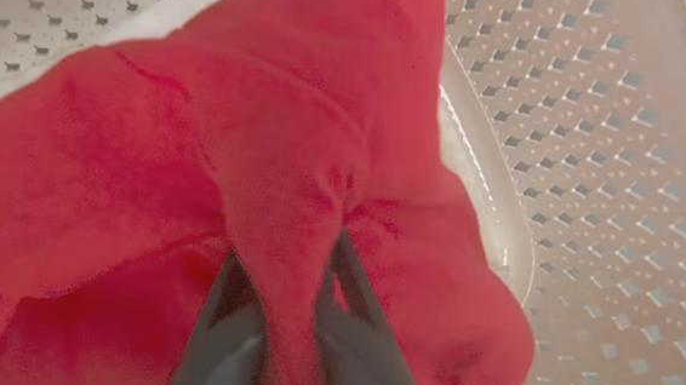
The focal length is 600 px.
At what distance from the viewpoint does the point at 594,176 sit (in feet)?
0.802

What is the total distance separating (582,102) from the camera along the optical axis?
0.768 ft

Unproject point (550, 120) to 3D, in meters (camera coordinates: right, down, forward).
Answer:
(0.084, -0.029, 0.251)

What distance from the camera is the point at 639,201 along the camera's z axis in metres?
0.229

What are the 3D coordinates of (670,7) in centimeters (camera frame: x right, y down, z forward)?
(9.7, -5.5, 18.4)

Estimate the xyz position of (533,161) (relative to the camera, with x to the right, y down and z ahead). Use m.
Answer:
(0.083, -0.013, 0.268)

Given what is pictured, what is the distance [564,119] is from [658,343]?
91 millimetres

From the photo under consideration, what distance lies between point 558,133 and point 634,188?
3.8cm

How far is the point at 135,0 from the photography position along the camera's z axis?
20.4 cm

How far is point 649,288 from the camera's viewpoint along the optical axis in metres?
0.232

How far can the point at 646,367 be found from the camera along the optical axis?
22.3 centimetres

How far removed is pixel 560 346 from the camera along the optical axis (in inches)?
10.25

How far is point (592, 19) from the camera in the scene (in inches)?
8.31

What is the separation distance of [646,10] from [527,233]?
119 millimetres

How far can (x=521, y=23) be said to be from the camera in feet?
0.773
